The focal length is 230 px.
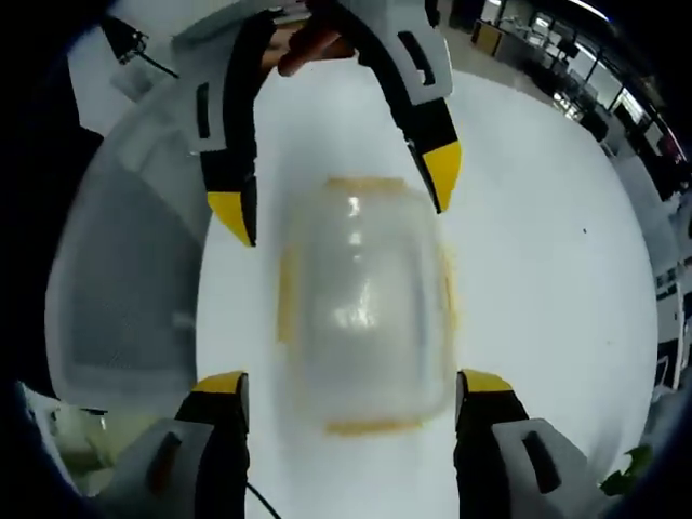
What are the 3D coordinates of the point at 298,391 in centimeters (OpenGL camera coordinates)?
(-4.7, -11.8, -18.8)

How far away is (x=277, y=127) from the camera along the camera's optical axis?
0.972 feet

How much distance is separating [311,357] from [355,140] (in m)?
0.27

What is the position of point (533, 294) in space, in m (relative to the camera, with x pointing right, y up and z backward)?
(0.222, -0.035, -0.209)

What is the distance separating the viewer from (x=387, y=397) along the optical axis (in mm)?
185

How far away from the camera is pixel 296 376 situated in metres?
0.19

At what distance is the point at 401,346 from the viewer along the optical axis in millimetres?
200

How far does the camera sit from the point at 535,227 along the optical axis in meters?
0.24

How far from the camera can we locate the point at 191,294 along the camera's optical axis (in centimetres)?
23.7

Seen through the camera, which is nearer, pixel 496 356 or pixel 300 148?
pixel 496 356

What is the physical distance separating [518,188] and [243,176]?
34.9cm

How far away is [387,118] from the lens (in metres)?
0.30

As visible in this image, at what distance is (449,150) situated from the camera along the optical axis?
86 mm

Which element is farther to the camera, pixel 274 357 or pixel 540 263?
pixel 540 263

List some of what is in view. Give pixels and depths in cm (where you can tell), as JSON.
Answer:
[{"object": "chair", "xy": [119, 281]}, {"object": "container", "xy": [366, 303], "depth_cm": 21.3}]

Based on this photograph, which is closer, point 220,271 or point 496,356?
point 496,356

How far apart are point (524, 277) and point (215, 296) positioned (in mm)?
356

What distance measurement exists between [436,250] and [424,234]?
0.02m
